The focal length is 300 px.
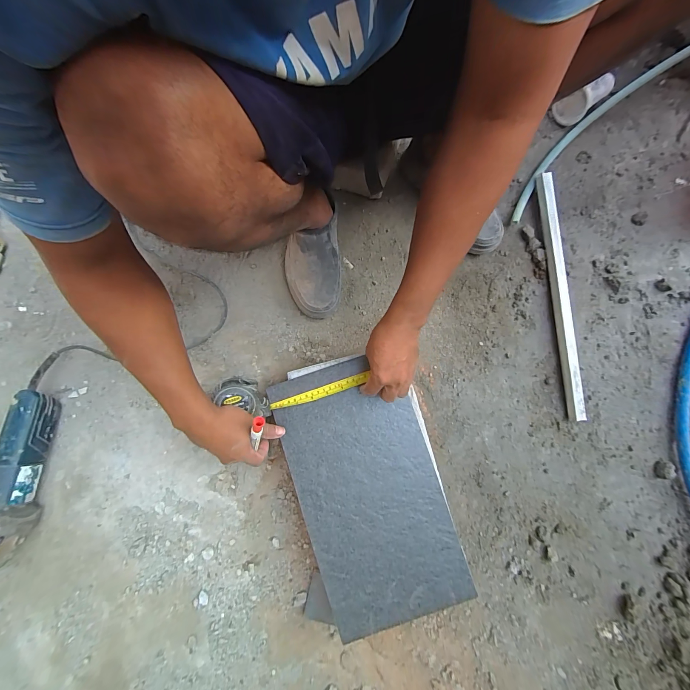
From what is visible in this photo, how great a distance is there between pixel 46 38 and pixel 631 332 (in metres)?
0.848

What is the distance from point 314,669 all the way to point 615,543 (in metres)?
0.588

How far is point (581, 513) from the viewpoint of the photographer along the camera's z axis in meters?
0.568

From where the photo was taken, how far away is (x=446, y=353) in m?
0.589

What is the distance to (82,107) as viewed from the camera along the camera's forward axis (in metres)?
0.170

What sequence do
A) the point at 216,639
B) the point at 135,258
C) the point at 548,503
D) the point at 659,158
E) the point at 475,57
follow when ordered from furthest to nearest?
the point at 659,158 > the point at 548,503 > the point at 216,639 > the point at 135,258 > the point at 475,57

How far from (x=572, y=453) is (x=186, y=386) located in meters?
0.683

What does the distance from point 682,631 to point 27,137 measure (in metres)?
1.085

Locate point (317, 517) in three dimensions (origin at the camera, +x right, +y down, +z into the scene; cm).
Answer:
(-4.2, 26.9, 47.4)

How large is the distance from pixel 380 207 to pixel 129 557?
796 millimetres

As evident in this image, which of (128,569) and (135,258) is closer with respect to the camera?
(135,258)

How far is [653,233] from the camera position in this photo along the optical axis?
621 millimetres

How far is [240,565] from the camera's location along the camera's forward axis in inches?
20.69

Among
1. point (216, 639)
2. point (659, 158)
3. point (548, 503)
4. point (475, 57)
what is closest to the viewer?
point (475, 57)

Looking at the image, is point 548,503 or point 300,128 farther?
point 548,503

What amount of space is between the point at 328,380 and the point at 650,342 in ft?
2.058

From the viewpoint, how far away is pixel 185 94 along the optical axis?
0.586 feet

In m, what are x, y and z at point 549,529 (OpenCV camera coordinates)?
(0.381, 0.344, 0.564)

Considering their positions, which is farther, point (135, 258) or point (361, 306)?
point (361, 306)

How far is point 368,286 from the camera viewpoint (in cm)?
61.2

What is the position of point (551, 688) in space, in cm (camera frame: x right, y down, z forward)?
(36.2, 60.3, 53.3)

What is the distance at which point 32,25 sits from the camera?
0.147 meters

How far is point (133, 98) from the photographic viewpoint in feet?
0.554
